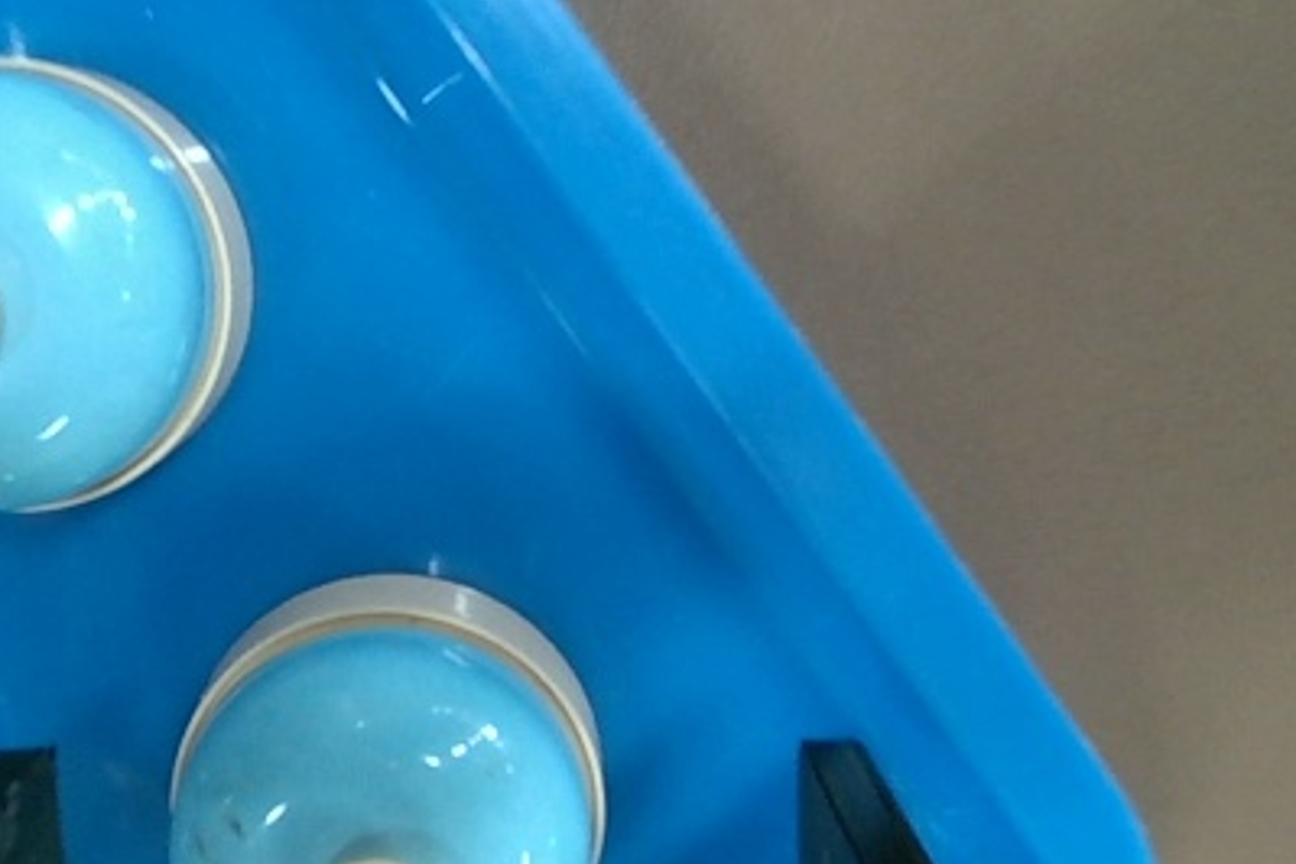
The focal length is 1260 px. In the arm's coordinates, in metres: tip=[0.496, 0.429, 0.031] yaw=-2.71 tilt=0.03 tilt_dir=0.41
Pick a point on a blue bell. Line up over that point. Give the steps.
Blue bell: pixel (391, 859)
Going straight down, the gripper lands at: (428, 768)
Offset right in the image: about -0.004 m
Offset up in the image: about -0.009 m
Image right, in the arm's axes = (cos(yaw), sin(yaw)) = (cos(-2.71), sin(-2.71)) = (-0.908, -0.418)
Image up, in the arm's axes = (-sin(yaw), cos(yaw)) = (0.418, -0.908)
Move = offset right * image right + offset up * image up = -0.004 * (-0.908, -0.418) + (-0.009) * (0.418, -0.908) = (0.000, 0.010) m
Target = tip + move = (0.496, 0.429) + (0.000, 0.010) = (0.496, 0.439) m
Distance to move = sqrt(0.000^2 + 0.010^2) = 0.010 m
Lined up before moving (within 0.02 m)? 0.010 < 0.02, so yes
